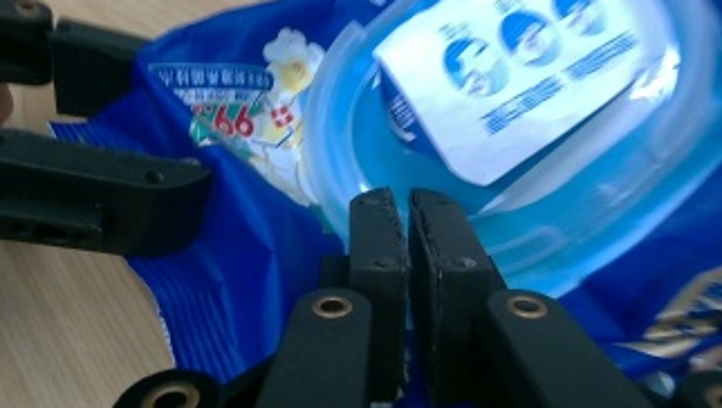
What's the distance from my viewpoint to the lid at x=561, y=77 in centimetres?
10.6cm
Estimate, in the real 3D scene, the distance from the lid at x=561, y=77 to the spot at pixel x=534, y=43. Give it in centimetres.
1.0cm
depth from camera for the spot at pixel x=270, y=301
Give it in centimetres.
8.2cm
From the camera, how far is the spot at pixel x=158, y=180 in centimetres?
9.6cm
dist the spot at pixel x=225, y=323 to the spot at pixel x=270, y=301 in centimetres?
1.4cm
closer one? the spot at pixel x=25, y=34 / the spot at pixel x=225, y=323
the spot at pixel x=225, y=323
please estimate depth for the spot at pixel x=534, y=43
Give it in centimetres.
10.8cm
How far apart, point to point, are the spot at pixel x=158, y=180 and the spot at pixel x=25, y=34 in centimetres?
5.5cm
